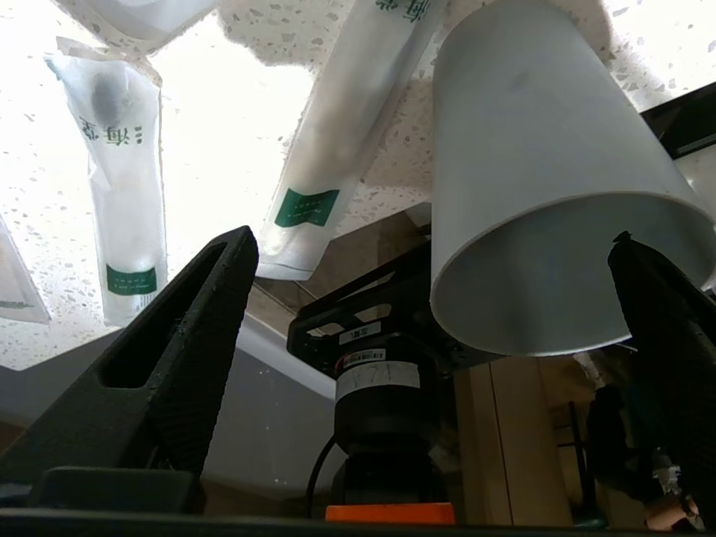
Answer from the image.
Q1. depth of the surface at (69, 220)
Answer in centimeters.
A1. about 28.0 cm

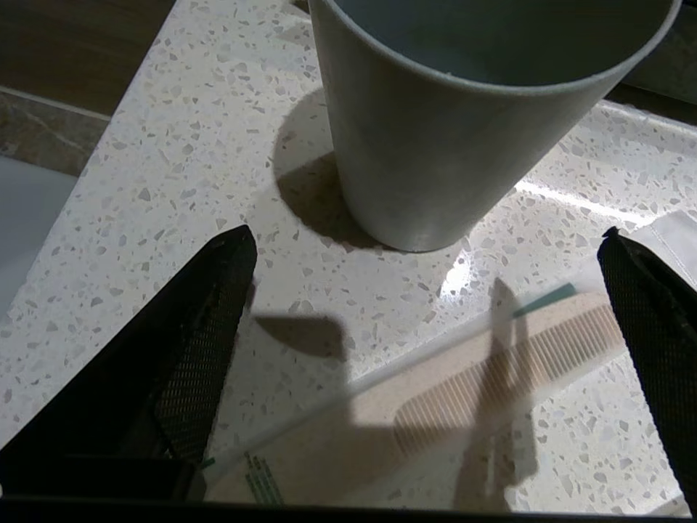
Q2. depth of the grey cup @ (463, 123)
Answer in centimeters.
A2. about 8.8 cm

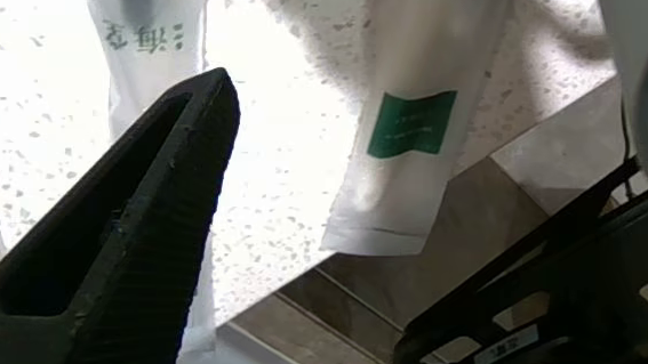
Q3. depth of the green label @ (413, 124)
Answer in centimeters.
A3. about 25.8 cm

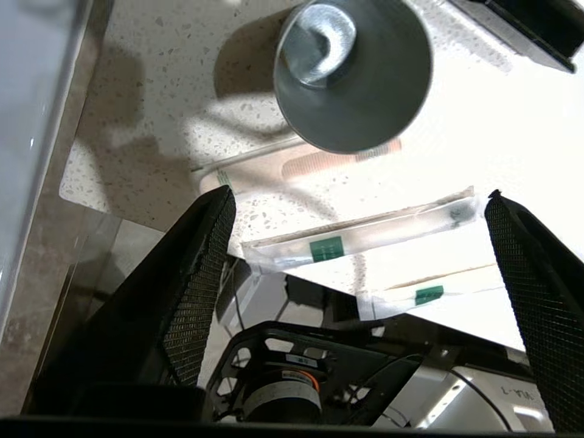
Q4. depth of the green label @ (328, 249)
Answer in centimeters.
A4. about 35.1 cm

